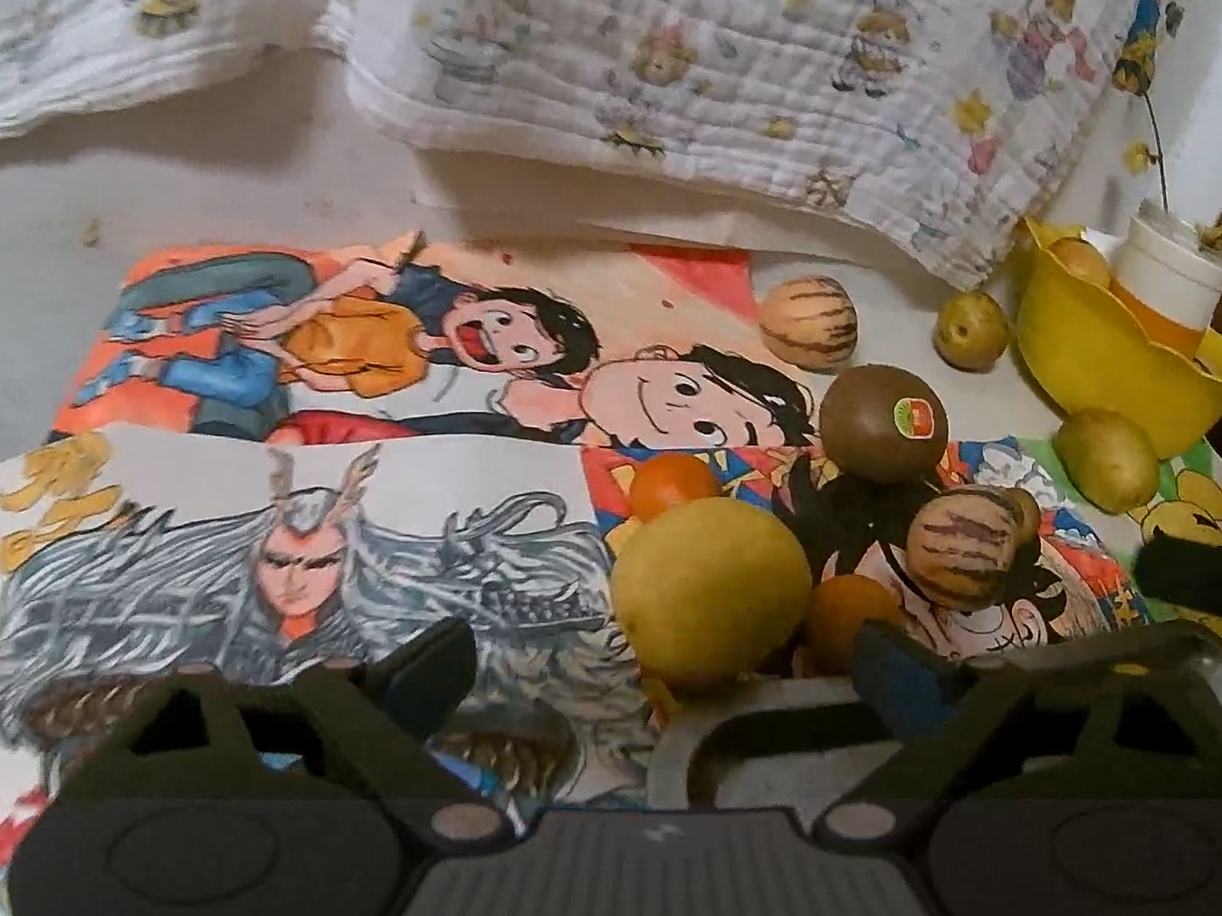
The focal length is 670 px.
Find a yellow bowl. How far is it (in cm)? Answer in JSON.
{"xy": [1082, 340], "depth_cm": 36.2}
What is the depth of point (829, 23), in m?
0.290
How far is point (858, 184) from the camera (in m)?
0.360
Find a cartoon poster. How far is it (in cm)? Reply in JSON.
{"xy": [614, 344], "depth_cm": 34.2}
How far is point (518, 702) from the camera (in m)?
0.186
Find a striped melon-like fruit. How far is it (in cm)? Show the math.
Location: (810, 319)
Edges: (758, 323), (857, 323)
Apparent span = 857 - 758 = 99 px
Actual span ≈ 5.4 cm
Distance = focal length * actual span / apparent span = 670 * 5.4 / 99 = 36.5 cm
